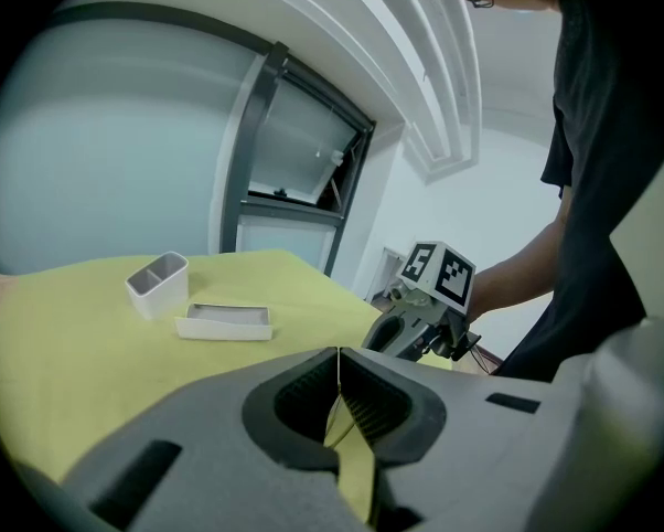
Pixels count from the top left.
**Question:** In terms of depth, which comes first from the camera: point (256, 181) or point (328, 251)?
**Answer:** point (256, 181)

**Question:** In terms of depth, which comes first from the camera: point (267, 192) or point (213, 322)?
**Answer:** point (213, 322)

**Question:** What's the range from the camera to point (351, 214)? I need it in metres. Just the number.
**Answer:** 1.3

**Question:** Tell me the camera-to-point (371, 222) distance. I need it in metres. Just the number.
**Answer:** 1.2

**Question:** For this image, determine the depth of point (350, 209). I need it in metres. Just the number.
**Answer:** 1.3

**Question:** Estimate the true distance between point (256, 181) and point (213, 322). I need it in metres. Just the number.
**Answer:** 1.1

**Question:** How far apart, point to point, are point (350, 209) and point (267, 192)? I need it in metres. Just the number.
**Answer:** 0.7

